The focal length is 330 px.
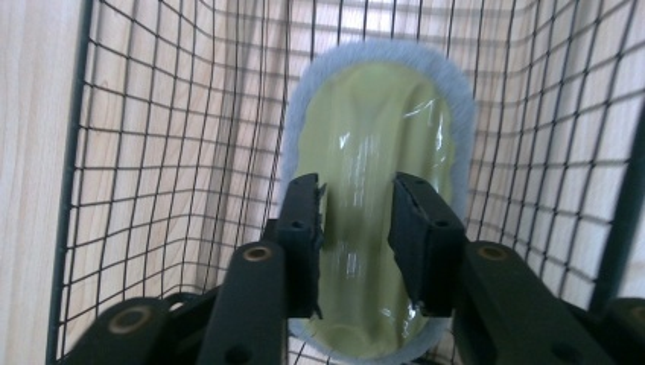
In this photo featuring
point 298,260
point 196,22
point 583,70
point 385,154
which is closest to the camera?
point 298,260

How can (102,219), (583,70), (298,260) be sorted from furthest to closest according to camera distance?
(102,219) > (583,70) > (298,260)

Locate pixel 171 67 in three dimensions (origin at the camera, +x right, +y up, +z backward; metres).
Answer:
(-0.082, 0.062, -0.178)

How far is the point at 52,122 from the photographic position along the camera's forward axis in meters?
0.20

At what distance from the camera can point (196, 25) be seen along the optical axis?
0.565 feet

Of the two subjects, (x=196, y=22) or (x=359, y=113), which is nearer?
(x=359, y=113)

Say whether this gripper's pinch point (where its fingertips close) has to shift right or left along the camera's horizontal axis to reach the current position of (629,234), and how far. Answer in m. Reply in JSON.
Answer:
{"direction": "right", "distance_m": 0.052}

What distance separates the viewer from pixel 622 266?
61 millimetres

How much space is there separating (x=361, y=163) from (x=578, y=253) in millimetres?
120

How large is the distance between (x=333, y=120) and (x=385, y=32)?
0.195ft

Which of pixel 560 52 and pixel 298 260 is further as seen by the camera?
pixel 560 52

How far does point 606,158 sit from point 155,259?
0.23m

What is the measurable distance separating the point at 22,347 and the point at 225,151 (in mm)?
200

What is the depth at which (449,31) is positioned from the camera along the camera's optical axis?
0.15 metres

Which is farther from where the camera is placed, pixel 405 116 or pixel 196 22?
pixel 196 22

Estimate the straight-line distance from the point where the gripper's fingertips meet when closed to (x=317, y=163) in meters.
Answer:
0.02

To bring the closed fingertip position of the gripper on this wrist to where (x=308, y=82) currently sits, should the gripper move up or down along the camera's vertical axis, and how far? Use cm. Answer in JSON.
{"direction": "up", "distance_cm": 5.0}

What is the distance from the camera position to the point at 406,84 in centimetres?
12.1

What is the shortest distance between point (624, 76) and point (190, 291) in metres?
0.23

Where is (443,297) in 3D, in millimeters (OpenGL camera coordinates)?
(29, -27, -78)

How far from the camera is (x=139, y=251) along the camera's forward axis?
7.42 inches

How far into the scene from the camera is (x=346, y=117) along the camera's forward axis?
0.380 feet

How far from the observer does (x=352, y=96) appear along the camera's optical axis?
4.91 inches

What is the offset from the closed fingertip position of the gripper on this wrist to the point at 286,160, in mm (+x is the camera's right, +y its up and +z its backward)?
(-25, 17, -33)

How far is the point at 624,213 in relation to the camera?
67 mm

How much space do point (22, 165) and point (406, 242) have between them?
24.5 centimetres

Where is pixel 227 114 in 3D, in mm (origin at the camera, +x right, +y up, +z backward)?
(-50, 35, -172)
